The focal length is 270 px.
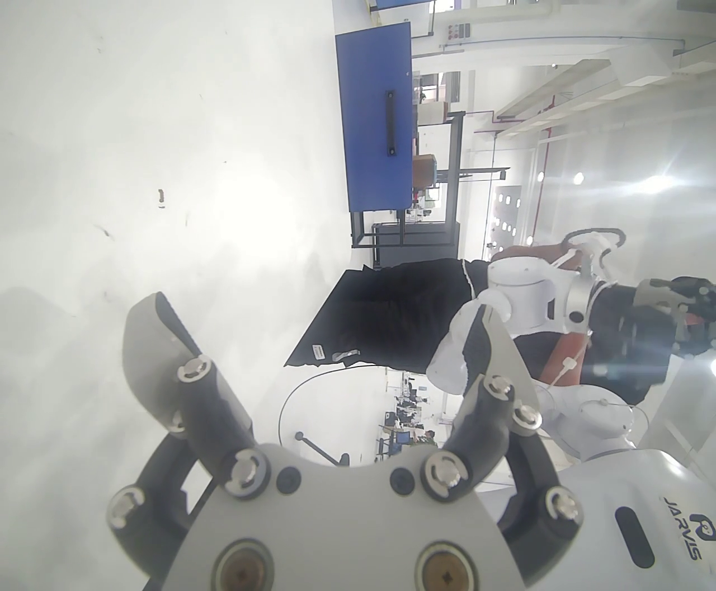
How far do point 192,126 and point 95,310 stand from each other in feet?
0.47

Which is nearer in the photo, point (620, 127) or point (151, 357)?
point (151, 357)

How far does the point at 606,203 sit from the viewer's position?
4.66m

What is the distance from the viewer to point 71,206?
0.12 m

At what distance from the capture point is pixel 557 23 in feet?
12.15

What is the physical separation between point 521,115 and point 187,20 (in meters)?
8.12

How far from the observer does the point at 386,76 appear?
586mm

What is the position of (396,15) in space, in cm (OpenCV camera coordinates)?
(80.3, -457.7, 407.5)

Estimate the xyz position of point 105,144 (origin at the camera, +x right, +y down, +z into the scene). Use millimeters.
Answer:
(-125, -78, 129)

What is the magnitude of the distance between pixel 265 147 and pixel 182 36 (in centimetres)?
11.9

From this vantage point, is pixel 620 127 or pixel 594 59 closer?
pixel 594 59

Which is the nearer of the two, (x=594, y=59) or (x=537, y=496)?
(x=537, y=496)

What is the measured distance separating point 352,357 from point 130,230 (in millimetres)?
774

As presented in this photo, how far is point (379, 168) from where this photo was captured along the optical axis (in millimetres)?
667

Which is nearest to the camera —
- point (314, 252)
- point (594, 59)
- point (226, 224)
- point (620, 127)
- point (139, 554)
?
point (139, 554)

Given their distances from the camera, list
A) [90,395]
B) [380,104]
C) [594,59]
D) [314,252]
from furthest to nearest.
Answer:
[594,59] → [380,104] → [314,252] → [90,395]

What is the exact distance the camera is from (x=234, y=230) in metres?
0.23

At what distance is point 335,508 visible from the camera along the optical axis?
0.05m

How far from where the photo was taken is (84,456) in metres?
0.12

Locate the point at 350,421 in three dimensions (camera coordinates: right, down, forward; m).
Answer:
(0.036, 1.584, 3.363)

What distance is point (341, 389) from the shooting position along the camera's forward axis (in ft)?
10.02

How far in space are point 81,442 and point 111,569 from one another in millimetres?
75

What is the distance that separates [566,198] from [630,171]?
1.29 meters
